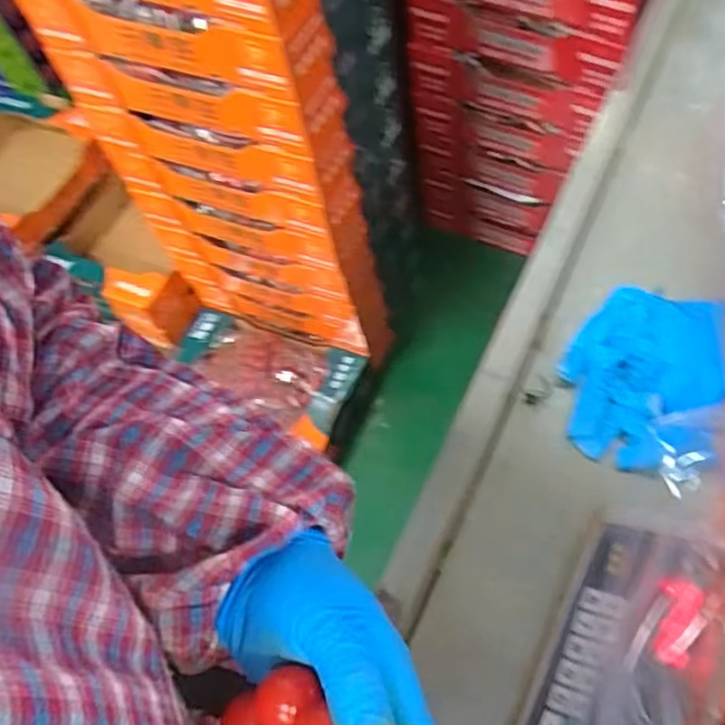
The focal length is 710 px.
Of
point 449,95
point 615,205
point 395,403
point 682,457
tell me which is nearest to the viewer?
point 682,457

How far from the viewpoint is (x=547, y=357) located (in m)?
0.593

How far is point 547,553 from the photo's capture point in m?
0.512

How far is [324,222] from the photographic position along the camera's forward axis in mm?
1088

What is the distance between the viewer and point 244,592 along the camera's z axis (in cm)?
28.7

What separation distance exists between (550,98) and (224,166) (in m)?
0.559

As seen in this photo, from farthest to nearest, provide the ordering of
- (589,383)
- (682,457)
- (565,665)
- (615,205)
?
(615,205) → (589,383) → (565,665) → (682,457)

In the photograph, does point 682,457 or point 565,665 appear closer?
point 682,457

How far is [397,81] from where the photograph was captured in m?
1.188

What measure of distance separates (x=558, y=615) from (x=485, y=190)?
1137 mm

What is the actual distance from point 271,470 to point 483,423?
0.271 m

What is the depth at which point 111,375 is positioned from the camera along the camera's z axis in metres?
0.364

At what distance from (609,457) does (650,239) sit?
0.745ft

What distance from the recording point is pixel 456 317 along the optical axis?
149.8cm

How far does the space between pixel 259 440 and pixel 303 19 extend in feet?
2.366

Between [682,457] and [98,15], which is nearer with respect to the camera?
[682,457]

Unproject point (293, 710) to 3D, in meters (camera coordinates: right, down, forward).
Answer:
(-0.023, 0.129, 0.267)

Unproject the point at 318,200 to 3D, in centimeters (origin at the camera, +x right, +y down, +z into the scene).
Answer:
(-5.5, -23.5, 105.9)

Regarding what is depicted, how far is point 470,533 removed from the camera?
528 millimetres

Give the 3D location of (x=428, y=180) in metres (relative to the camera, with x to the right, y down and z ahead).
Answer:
(0.152, -0.386, 1.510)

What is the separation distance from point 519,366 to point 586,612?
0.690ft

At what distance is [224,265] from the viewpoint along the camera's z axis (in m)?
1.346

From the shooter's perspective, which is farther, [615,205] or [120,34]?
[120,34]
